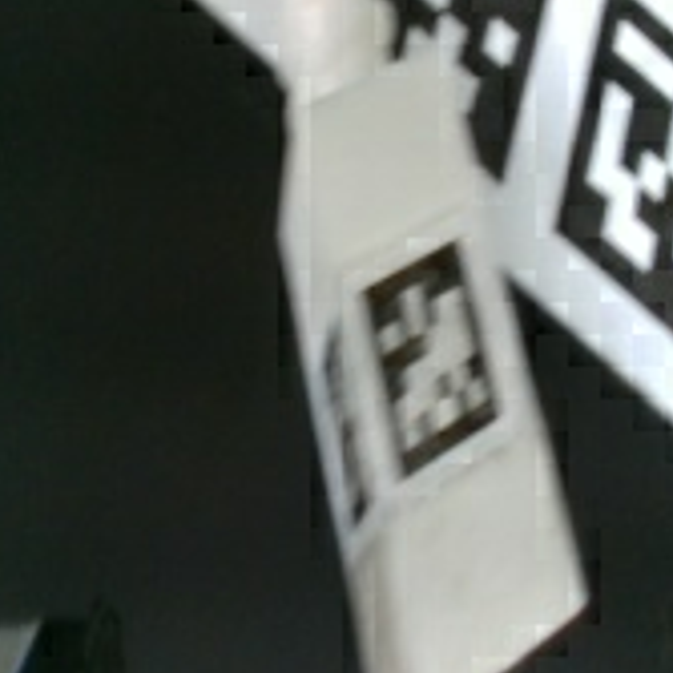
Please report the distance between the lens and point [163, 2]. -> 14.8 cm.
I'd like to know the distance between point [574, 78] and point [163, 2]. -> 10.2 cm.
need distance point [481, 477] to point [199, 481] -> 5.7 cm.
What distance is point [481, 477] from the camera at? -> 10.8 cm.
